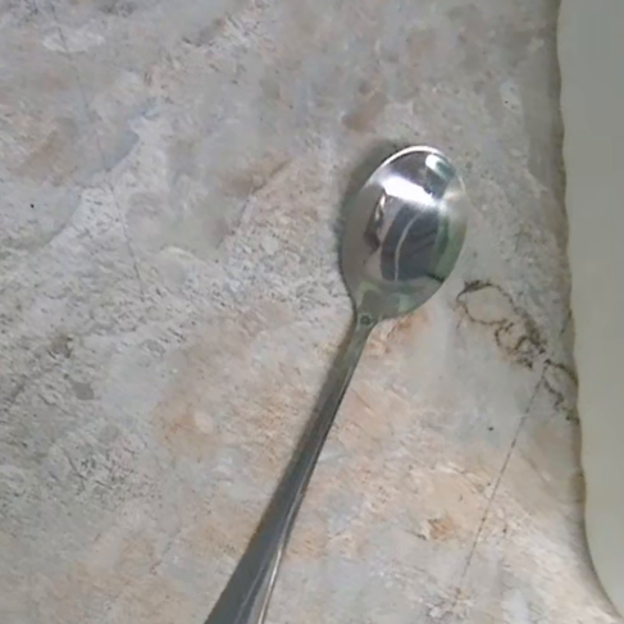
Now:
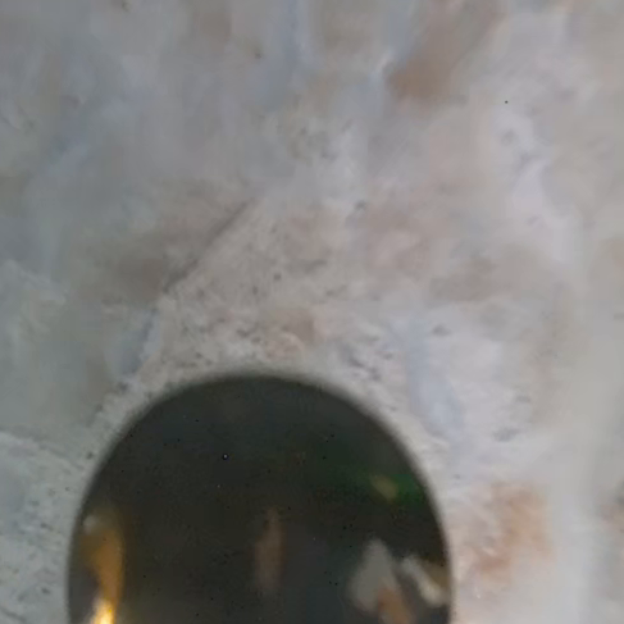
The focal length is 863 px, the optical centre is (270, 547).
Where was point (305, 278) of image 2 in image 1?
[313, 195]
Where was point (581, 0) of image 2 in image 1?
[419, 102]
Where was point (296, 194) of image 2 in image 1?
[309, 161]
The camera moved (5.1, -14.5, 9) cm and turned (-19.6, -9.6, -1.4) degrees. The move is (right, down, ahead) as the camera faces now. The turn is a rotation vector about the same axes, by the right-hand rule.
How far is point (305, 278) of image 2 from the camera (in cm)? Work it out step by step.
Same point in image 1: (313, 195)
Lens distortion: small, but non-square pixels can throw off triangulation
Depth by eye ≈ 11.5 cm
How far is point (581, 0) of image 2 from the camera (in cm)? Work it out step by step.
Same point in image 1: (419, 102)
Lens distortion: small, but non-square pixels can throw off triangulation
Depth by eye ≈ 10.9 cm
